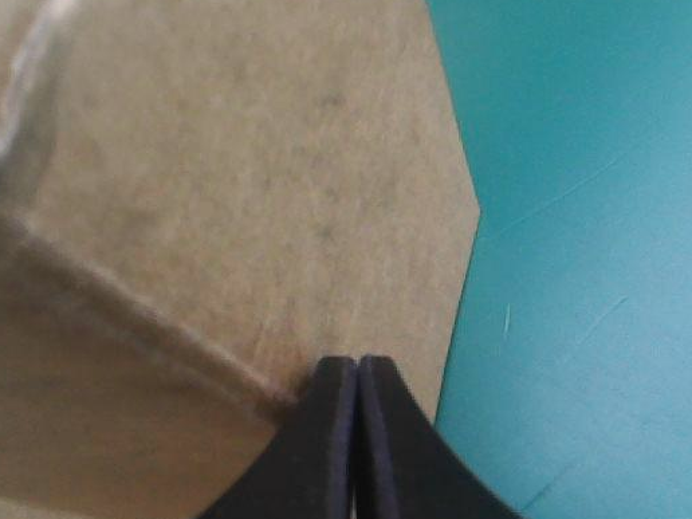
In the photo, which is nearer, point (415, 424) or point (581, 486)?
point (415, 424)

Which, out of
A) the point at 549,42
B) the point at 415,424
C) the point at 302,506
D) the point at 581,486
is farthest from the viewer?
the point at 549,42

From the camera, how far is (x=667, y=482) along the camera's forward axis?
18.7 centimetres

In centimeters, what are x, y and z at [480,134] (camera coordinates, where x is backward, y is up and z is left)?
(-24.8, 4.7, -5.1)

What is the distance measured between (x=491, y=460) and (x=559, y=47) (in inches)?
6.04

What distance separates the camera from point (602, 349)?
0.673 ft

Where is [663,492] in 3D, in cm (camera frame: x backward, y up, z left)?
(-18.7, -6.4, -8.7)

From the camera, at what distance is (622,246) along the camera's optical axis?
215 millimetres

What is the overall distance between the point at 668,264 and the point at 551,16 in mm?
110

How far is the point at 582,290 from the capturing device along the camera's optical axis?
0.21m

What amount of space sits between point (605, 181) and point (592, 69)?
0.155 feet

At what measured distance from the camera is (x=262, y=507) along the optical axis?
0.07 m

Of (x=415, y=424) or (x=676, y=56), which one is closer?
(x=415, y=424)

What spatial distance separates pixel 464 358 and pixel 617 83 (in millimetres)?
114

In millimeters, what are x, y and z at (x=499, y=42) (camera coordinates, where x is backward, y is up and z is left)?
(-260, 86, -61)

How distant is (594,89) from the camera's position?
0.784 feet

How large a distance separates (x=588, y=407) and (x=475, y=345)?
0.04 meters

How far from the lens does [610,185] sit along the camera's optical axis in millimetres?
224

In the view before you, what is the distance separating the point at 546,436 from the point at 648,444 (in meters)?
0.03

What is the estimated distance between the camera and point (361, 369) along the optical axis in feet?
0.37

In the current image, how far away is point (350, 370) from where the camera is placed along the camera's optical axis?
0.368 feet

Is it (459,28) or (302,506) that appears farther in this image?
(459,28)

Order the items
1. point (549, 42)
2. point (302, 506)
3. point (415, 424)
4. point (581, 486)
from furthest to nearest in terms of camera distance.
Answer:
point (549, 42), point (581, 486), point (415, 424), point (302, 506)
